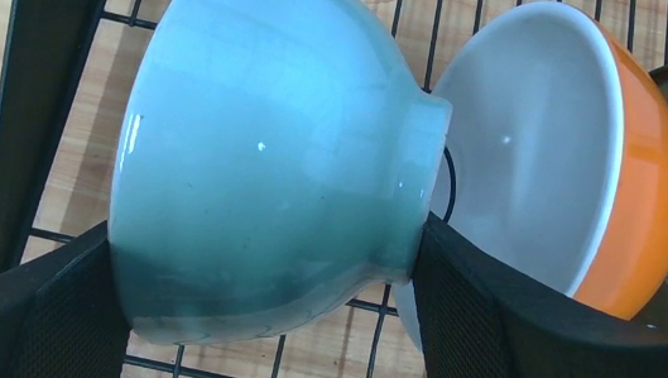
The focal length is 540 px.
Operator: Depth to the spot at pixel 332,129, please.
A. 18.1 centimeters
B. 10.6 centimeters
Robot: B
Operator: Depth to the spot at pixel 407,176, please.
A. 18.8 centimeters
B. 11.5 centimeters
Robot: B
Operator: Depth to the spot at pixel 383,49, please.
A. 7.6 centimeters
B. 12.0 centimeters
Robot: B
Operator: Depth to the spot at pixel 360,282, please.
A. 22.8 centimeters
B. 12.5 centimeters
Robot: B
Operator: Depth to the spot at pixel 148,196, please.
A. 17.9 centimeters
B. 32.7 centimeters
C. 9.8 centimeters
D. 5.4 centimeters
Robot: C
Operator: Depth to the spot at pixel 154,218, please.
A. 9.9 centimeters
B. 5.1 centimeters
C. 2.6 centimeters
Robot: A
